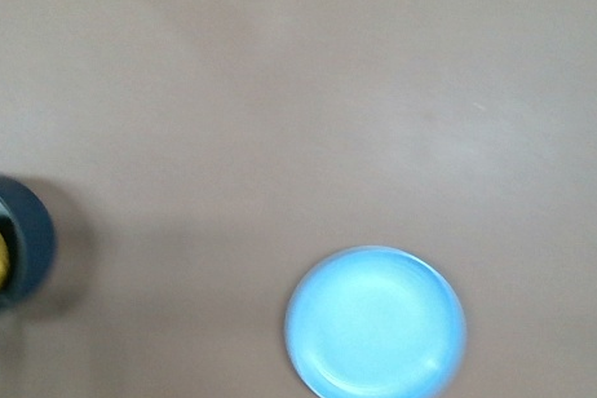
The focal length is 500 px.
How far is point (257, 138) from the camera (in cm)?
56.8
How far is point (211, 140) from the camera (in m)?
0.57
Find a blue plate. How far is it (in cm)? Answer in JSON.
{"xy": [375, 326], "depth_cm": 58.7}
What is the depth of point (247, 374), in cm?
60.6
